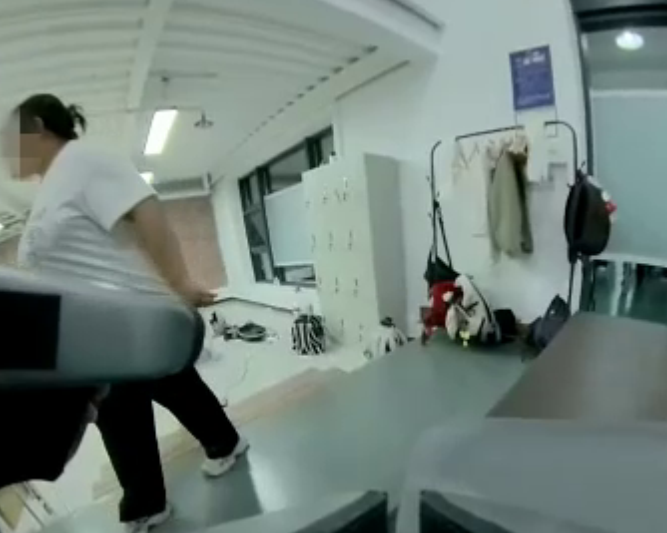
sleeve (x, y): (x=654, y=500)
